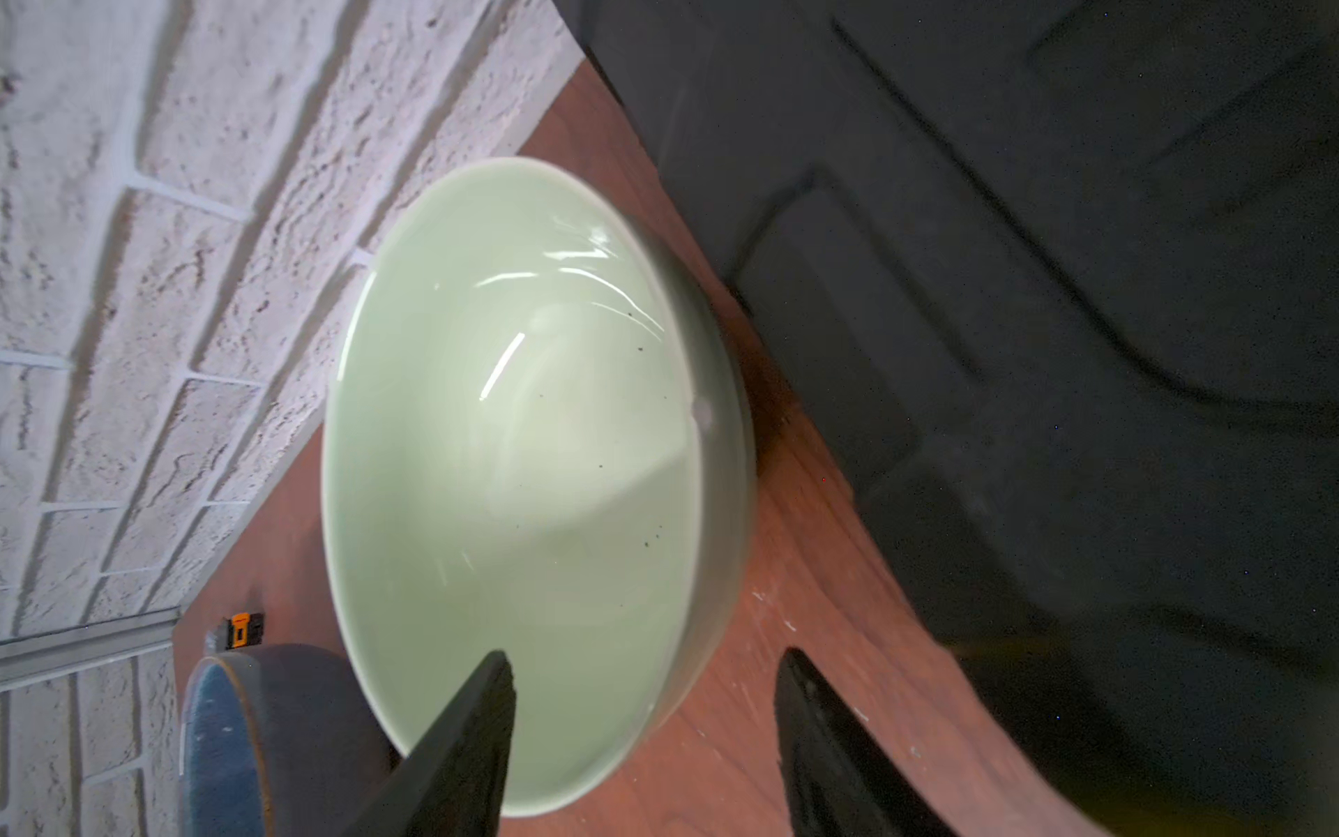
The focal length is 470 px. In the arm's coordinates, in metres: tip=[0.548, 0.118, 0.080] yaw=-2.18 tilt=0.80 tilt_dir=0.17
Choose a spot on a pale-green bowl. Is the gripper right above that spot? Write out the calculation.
Pale-green bowl: pixel (537, 466)
Where the gripper would land: (760, 591)
Gap right in the image ≈ -0.086 m
Gap up in the image ≈ 0.036 m
Image right, in the arm's axes = (cos(yaw), sin(yaw)) = (cos(-2.18), sin(-2.18)) = (-0.572, -0.820)
Image up, in the arm's axes = (-sin(yaw), cos(yaw)) = (0.820, -0.572)
Move = gap right · image right + gap up · image up = -0.086 · (-0.572, -0.820) + 0.036 · (0.820, -0.572) = (0.079, 0.050) m
Target = tip + move = (0.548, 0.118) + (0.079, 0.050) = (0.627, 0.168) m
Distance to move = √(0.079² + 0.050²) = 0.093 m
Lined up (within 0.02 m)? 0.093 ≥ 0.02, so no
